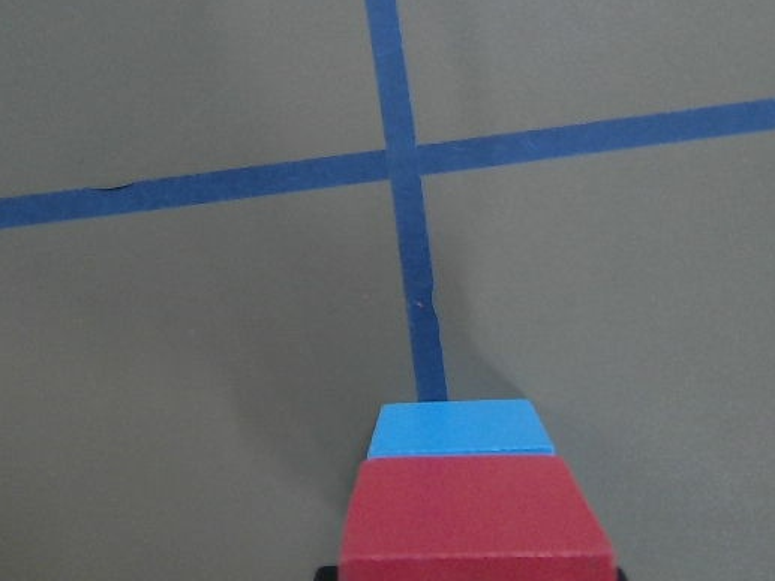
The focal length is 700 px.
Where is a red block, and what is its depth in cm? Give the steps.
Pixel: (472, 514)
Opposite edges: (347, 518), (594, 518)
Span in pixels = 594 - 347 = 247 px
Physical span ≈ 5.1 cm
Distance = focal length * physical span / span in pixels = 700 * 5.1 / 247 = 14.5 cm
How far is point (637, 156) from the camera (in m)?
0.23
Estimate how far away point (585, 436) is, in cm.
22.7
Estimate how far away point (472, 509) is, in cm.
14.9
